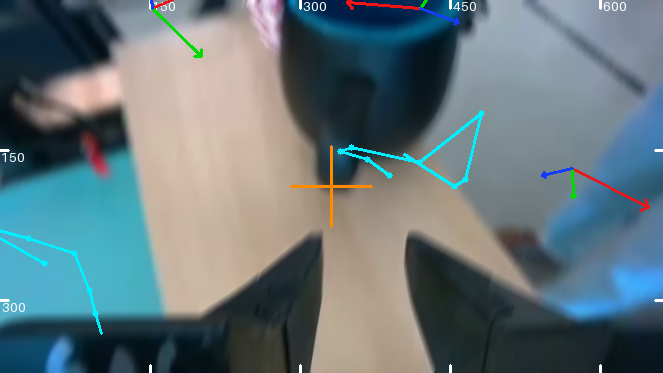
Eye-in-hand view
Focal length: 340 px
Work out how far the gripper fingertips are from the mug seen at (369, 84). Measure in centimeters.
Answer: 8.5 centimetres
